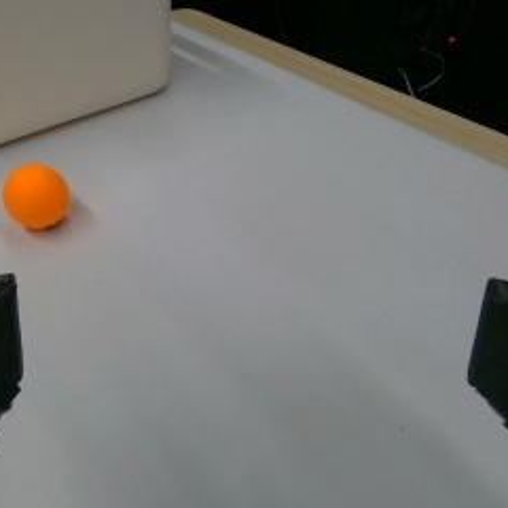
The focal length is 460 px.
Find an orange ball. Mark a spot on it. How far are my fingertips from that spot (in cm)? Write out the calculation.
Where the fingertips would meet: pixel (234, 280), depth ≈ 11.2 cm
Orange ball: pixel (34, 189), depth ≈ 27.3 cm
Forward = object depth - fingertip depth = 27.3 - 11.2 = 16.1 cm
Right of the fingertips ≈ -10.6 cm
Down from the fingertips ≈ -4.5 cm
Distance = √(forward² + right² + down²) = √(16.1² + (-10.6)² + (-4.5)²) = 19.8 cm
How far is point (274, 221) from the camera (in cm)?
29.8
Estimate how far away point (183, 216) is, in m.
0.303
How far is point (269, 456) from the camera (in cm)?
19.0
